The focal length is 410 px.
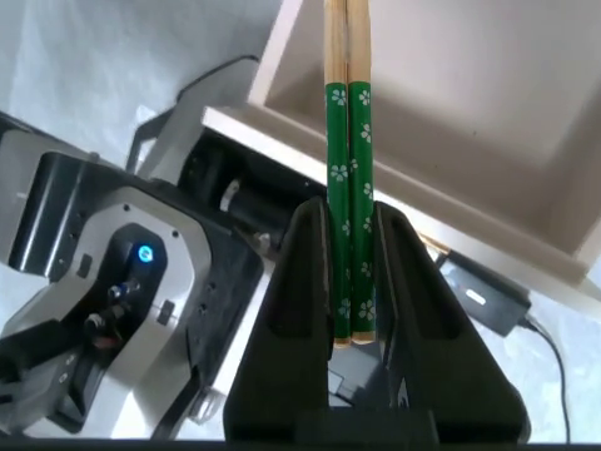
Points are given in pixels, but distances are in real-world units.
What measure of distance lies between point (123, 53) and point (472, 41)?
0.839m

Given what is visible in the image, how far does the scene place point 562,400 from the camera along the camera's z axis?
845mm

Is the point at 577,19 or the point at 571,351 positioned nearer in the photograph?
the point at 577,19

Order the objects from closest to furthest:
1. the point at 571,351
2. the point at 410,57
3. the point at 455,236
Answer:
the point at 455,236
the point at 410,57
the point at 571,351

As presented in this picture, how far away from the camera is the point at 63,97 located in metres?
1.088

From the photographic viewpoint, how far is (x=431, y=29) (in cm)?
47.2

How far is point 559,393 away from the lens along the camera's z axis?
0.842 meters

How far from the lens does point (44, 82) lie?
1.092 meters

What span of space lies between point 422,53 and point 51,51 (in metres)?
0.993

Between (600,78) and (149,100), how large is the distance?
91.0cm

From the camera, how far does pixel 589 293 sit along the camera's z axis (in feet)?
1.083

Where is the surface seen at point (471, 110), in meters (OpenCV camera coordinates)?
(0.206, -0.138, 0.482)

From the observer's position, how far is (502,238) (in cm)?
36.3

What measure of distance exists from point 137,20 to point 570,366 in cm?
121.9

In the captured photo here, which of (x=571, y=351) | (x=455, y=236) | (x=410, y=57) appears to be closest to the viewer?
(x=455, y=236)

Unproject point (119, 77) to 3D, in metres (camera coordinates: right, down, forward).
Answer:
(-0.440, -0.363, 1.014)

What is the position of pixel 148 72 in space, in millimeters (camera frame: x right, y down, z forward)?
(-359, -364, 983)

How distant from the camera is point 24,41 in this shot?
3.531 feet

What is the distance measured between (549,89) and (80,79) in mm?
1050

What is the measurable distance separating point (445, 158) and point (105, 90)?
2.921ft

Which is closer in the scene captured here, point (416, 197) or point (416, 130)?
point (416, 197)

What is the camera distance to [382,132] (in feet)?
1.694

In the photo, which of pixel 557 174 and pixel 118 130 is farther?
pixel 118 130
